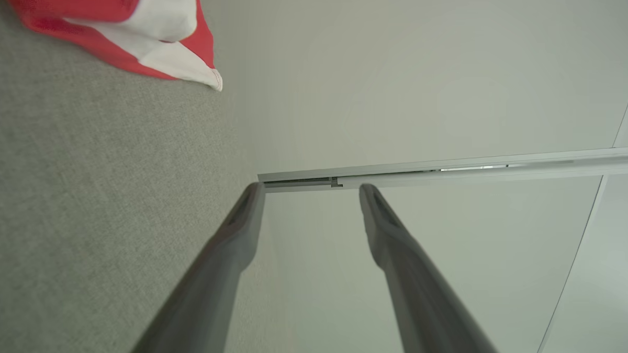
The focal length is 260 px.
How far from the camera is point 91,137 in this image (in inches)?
5.85

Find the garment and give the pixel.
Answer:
(159, 40)

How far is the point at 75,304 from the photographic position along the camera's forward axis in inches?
5.26

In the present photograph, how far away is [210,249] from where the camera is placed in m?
0.075

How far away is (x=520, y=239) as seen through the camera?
0.587m

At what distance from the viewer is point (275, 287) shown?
458mm

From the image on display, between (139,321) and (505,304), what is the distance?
2.747 feet

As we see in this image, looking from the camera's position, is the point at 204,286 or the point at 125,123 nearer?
the point at 204,286

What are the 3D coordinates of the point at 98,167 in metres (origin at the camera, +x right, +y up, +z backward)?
(-0.129, 0.005, -0.152)

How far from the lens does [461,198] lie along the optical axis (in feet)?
1.937

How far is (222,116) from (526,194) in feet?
2.113

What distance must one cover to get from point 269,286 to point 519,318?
71.4 cm

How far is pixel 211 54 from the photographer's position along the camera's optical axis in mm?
298

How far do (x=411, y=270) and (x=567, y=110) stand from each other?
66.0 cm

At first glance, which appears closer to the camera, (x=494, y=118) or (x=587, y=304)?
(x=494, y=118)

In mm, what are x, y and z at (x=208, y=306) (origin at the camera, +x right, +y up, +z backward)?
(-26, -32, -64)

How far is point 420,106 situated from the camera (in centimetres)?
52.0

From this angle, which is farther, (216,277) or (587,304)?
(587,304)
